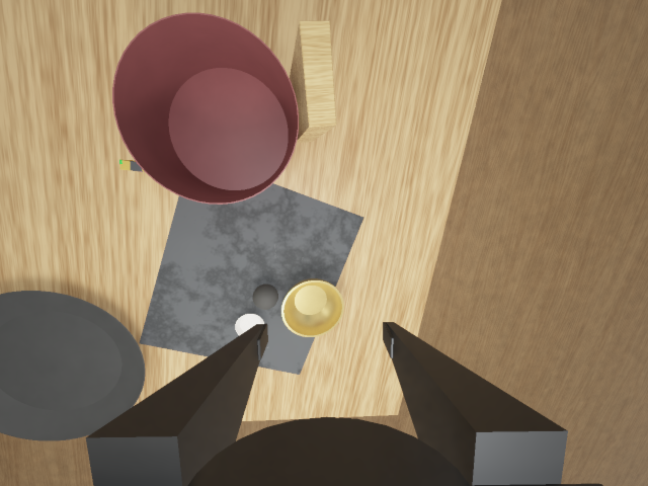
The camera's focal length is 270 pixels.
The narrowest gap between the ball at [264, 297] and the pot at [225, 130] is 16 cm.
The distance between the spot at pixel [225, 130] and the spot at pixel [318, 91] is 21 cm.
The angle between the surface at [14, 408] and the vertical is 69°.
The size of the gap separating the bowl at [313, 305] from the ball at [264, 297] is 1 cm.
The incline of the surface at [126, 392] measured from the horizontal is 23°.
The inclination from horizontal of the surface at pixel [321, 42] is 0°.
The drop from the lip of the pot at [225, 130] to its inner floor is 13 cm.
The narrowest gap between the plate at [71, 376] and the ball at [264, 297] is 20 cm.
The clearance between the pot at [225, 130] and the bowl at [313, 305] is 17 cm.
